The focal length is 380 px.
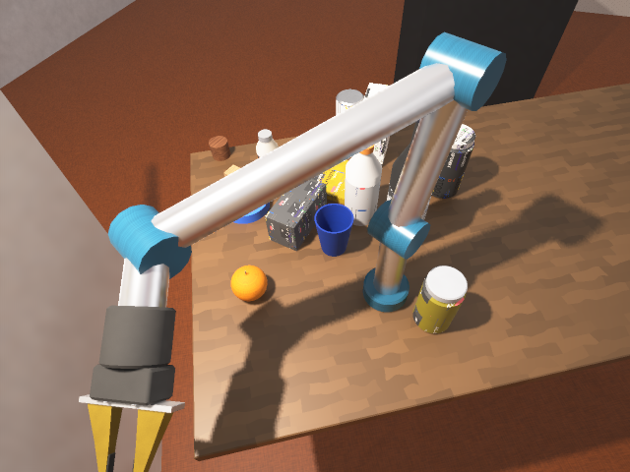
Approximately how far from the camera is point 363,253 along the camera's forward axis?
77.3 centimetres

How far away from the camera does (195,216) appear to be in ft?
1.329

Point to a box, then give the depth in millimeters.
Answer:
[295,213], 743 millimeters

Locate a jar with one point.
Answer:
(439, 299)

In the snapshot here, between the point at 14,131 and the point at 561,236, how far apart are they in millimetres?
1150

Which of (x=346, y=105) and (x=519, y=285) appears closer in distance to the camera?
(x=519, y=285)

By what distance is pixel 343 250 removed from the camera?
2.496ft

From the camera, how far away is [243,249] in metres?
0.790

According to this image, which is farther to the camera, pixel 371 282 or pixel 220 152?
pixel 220 152

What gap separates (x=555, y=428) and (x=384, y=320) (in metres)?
1.002

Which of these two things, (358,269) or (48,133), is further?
(48,133)

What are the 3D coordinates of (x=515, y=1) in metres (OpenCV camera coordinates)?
(0.871, -1.020, 1.672)

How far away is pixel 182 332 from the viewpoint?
1511 mm

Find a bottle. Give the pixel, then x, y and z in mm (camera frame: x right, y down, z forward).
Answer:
[362, 186], at (90, -93, 723)

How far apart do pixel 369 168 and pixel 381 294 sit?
0.229 meters

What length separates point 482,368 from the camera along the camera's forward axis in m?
0.625

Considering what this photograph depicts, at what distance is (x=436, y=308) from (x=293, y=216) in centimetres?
30.9

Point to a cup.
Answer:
(334, 222)

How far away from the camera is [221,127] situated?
2.317 m

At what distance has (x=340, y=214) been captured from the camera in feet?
2.464

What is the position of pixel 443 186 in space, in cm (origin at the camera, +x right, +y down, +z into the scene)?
(27.4, -10.6, 82.1)
